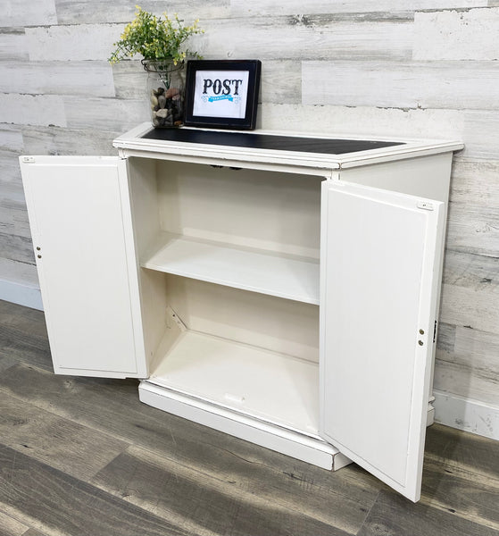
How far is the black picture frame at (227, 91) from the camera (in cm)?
190.2
